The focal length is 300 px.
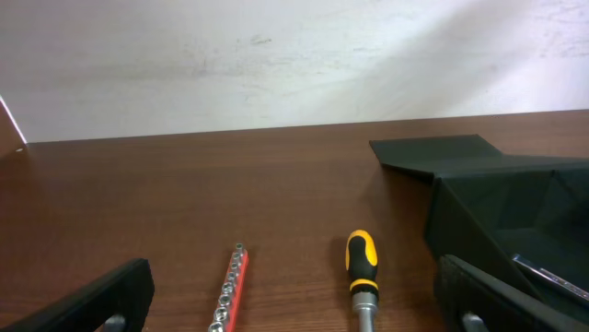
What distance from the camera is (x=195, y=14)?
20.05 inches

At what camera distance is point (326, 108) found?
0.607m

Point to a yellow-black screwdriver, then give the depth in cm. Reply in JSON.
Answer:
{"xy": [362, 267], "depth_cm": 27.3}

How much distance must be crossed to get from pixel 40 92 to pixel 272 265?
0.575m

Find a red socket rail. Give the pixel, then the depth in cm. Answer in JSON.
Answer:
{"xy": [230, 286], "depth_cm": 26.8}

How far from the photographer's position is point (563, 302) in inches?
10.20

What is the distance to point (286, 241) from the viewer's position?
34.3 centimetres

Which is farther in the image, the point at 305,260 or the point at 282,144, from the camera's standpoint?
the point at 282,144

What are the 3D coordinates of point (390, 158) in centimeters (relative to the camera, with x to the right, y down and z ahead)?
(15.8, -1.4, 49.4)

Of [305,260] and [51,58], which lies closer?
[305,260]

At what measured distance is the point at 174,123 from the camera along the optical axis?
0.602 m

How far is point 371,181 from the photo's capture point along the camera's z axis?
17.35 inches

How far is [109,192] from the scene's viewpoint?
444 mm

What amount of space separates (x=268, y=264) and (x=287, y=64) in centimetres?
38.2

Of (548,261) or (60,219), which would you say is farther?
(60,219)

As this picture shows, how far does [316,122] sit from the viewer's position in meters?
0.622

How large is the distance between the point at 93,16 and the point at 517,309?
655 mm

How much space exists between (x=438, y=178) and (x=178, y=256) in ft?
0.943

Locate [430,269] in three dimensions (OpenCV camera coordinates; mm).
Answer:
(136, 104, 300)
